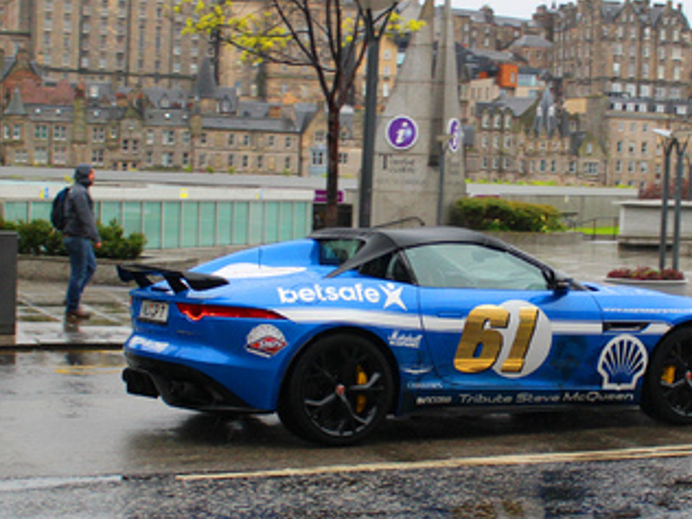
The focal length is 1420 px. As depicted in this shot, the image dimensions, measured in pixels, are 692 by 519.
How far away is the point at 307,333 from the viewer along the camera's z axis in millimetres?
8692

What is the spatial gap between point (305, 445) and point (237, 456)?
0.55 m

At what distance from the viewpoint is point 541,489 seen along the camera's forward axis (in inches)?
304

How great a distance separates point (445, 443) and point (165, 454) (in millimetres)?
1814

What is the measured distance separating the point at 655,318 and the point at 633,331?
213mm

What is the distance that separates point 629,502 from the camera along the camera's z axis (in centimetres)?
738

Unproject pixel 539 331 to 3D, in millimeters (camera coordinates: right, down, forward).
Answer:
(1290, 482, 9387)

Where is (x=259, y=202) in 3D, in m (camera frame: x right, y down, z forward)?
(-2.32, -1.53, 38.63)

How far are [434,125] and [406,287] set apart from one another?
28198mm

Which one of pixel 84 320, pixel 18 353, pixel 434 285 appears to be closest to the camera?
pixel 434 285

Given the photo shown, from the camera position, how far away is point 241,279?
29.7ft

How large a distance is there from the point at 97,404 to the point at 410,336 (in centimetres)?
278

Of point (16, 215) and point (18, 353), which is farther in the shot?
point (16, 215)

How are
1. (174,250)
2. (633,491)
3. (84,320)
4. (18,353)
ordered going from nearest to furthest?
(633,491)
(18,353)
(84,320)
(174,250)

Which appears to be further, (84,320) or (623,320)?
(84,320)

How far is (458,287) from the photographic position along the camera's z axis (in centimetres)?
930

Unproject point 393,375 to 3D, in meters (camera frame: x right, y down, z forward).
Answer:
(0.30, 0.74, 9.01)

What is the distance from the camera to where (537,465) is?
8427mm

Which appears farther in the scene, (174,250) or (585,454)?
(174,250)

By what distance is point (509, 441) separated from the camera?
30.6 feet

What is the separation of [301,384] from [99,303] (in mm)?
10618

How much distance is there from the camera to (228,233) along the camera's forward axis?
38378mm

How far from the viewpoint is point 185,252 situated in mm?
31964
